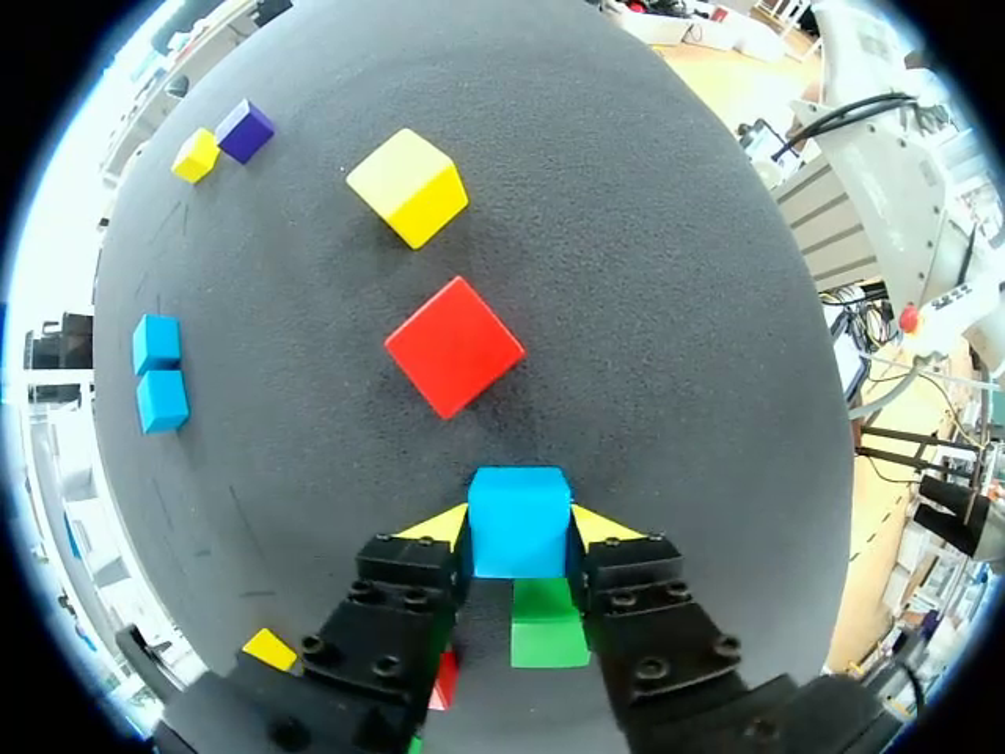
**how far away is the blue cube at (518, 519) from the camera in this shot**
9.5 centimetres

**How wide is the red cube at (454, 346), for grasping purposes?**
3.0 centimetres

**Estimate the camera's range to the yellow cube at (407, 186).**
8.8 centimetres

